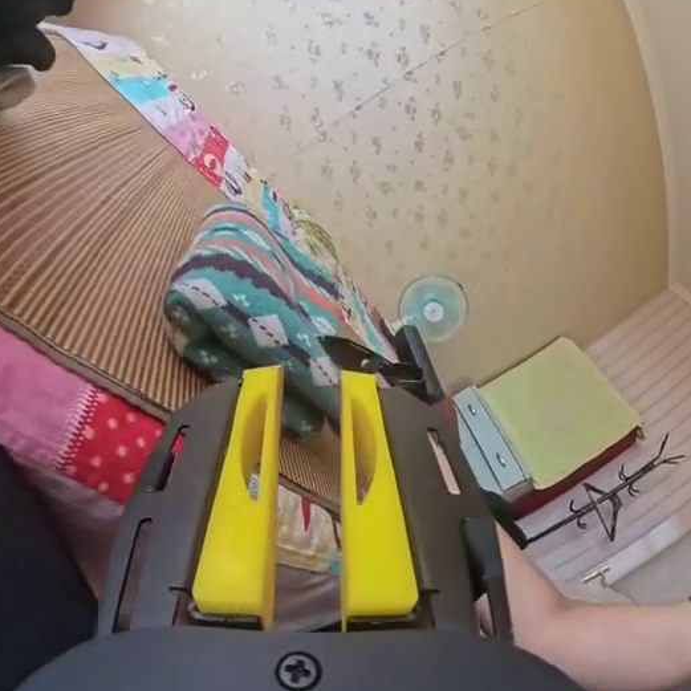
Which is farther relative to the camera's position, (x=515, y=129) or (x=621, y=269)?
(x=621, y=269)

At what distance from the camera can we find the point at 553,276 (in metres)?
2.688

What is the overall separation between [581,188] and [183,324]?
288.5 centimetres

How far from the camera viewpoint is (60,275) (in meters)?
0.301

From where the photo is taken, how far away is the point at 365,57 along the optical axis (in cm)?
163.4

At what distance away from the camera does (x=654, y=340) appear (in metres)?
2.901

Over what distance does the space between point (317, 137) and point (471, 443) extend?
2.353 metres

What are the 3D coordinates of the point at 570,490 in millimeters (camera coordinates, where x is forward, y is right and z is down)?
(2581, 1837, 1109)

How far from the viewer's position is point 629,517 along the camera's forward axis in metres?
2.251

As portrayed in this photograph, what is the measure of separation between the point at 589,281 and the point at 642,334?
93.4 centimetres

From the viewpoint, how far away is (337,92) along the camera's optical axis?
5.619 feet

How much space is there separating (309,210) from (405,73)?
927 millimetres

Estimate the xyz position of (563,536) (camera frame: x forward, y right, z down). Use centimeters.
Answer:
(244.7, 175.0, 144.8)

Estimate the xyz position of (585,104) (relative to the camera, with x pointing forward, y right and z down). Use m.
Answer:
(1.913, 1.584, -1.604)

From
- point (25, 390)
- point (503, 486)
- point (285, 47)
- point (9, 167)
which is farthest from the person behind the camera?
point (503, 486)

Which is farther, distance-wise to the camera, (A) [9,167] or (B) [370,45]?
(B) [370,45]

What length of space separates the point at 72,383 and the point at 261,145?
1884mm

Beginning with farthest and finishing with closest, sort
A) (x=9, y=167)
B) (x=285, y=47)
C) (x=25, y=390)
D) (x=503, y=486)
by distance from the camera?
(x=503, y=486) > (x=285, y=47) > (x=9, y=167) > (x=25, y=390)

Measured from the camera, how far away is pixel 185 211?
700 millimetres

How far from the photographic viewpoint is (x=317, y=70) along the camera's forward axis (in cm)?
163.0

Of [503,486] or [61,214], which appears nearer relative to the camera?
[61,214]

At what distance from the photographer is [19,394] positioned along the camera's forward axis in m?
0.208

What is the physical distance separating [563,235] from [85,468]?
3032 millimetres
